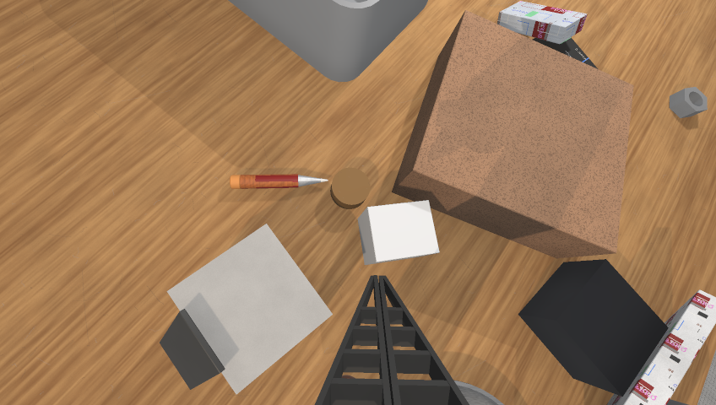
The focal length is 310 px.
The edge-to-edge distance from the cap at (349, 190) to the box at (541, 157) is 2.9 centimetres.
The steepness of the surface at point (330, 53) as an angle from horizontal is 90 degrees.
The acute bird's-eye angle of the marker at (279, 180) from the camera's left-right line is 4 degrees.
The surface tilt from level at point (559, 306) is 90 degrees.
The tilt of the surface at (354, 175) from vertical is 90 degrees.
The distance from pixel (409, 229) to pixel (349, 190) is 7.9 centimetres.
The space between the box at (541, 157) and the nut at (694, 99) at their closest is 16.7 centimetres.
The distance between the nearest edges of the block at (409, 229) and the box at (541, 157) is 1.5 centimetres.
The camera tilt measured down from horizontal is 73 degrees.
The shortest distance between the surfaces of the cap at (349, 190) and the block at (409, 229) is 1.2 centimetres.
